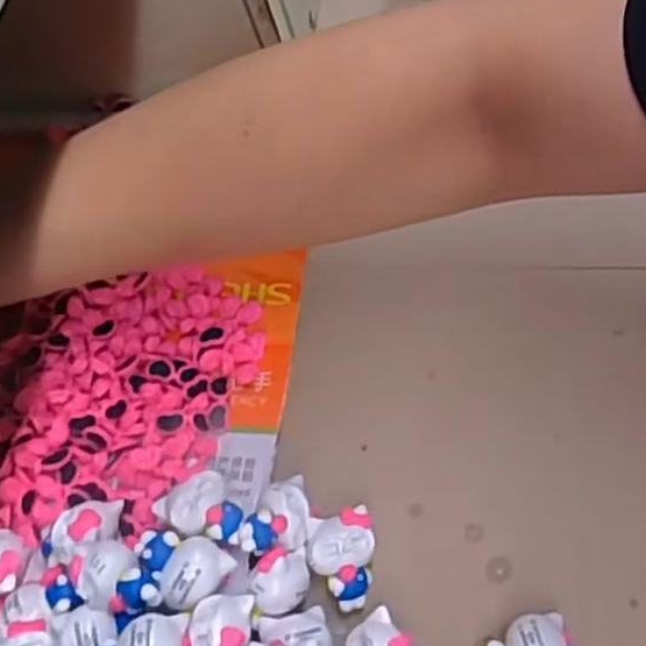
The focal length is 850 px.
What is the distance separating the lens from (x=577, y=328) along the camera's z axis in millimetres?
376

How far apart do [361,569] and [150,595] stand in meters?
0.076

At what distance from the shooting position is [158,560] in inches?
13.15

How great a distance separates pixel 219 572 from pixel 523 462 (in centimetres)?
12.6

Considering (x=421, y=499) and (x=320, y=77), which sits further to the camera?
(x=421, y=499)

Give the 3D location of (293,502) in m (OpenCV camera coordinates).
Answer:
(-0.010, 0.068, 0.343)

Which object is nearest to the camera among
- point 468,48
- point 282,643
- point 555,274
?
point 468,48

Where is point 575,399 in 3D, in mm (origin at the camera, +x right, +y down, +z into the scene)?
(108, 33, 361)

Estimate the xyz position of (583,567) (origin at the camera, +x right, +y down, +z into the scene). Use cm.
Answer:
(10.0, 9.3, 32.9)

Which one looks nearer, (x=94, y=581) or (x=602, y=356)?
(x=94, y=581)

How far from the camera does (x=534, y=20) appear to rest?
267 mm

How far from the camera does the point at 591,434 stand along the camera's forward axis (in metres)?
0.353

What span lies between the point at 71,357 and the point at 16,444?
4.1 cm

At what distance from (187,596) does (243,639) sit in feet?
0.089

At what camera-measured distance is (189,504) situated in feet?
1.119

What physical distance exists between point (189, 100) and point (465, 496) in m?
0.189

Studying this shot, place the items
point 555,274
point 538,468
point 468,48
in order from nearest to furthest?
point 468,48
point 538,468
point 555,274

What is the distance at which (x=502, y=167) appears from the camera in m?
0.289

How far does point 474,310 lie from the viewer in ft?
1.282

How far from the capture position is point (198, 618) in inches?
12.66

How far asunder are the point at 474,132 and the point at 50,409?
0.721 ft

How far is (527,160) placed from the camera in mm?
284

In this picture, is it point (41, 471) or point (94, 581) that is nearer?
point (94, 581)
